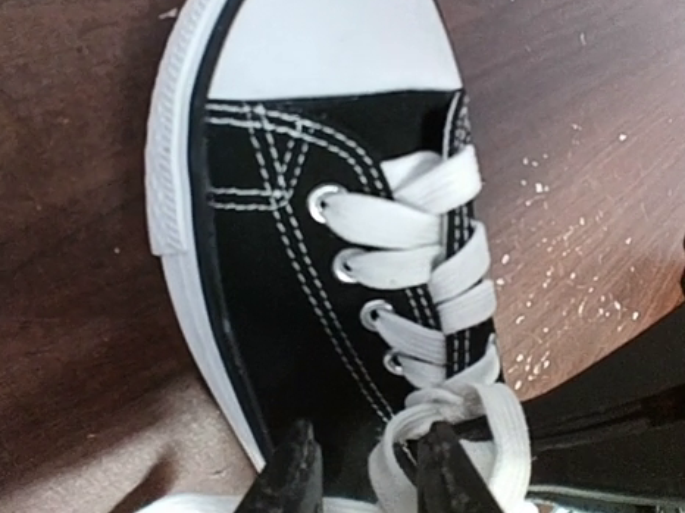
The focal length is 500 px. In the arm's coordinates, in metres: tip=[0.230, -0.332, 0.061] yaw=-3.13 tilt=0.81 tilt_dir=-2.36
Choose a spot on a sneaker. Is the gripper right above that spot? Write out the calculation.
Sneaker: at (318, 238)
Where the gripper would land: (306, 409)
Offset right in the image ≈ -0.002 m
Offset up in the image ≈ 0.043 m
Image right, in the arm's axes = (cos(yaw), sin(yaw)) = (cos(-3.13), sin(-3.13)) = (-1.000, -0.012)
Image up, in the arm's axes = (-sin(yaw), cos(yaw)) = (0.012, -1.000)
Move = offset right × image right + offset up × image up = -0.002 × (-1.000, -0.012) + 0.043 × (0.012, -1.000) = (0.003, -0.043) m
New position = tip + move = (0.230, -0.332) + (0.003, -0.043) = (0.233, -0.375) m
Distance to move = √(0.003² + (-0.043)²) = 0.043 m
Lined up (within 0.02 m)? 0.043 ≥ 0.02, so no
